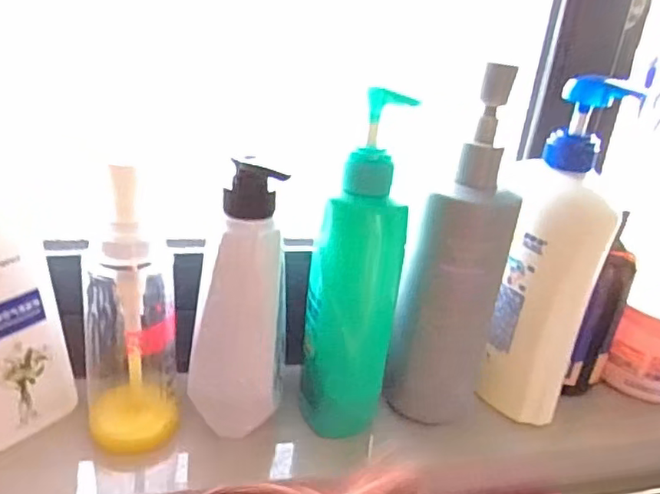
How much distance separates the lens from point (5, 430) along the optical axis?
0.38 meters

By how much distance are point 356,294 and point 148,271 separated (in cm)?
14.0

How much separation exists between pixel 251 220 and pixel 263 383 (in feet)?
0.37

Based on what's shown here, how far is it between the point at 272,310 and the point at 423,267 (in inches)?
4.65

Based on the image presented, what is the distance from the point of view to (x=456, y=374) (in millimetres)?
460

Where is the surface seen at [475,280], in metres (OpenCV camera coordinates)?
(0.107, 0.025, 0.433)

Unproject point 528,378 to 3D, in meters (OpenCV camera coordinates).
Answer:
(0.157, 0.104, 0.462)

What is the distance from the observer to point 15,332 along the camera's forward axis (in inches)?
14.58

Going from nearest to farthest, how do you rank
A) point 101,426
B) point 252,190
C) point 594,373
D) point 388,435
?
point 252,190 < point 101,426 < point 388,435 < point 594,373

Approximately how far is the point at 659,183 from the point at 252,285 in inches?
46.25

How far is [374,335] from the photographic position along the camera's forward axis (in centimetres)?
40.9

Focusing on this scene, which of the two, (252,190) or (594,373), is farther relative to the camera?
(594,373)

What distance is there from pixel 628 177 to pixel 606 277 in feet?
3.24

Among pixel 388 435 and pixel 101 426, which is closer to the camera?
pixel 101 426

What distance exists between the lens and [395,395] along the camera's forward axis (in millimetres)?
469

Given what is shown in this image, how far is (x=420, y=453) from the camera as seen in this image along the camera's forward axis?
0.47 metres

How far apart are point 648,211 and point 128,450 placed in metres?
1.23

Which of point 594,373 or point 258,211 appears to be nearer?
point 258,211

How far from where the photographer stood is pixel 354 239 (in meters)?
0.40

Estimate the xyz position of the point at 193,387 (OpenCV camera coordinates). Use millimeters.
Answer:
(-93, 96, 401)

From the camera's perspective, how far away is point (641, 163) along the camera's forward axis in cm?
130.9

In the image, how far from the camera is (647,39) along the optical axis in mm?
1300

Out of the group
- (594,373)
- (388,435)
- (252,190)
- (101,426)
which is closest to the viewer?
(252,190)
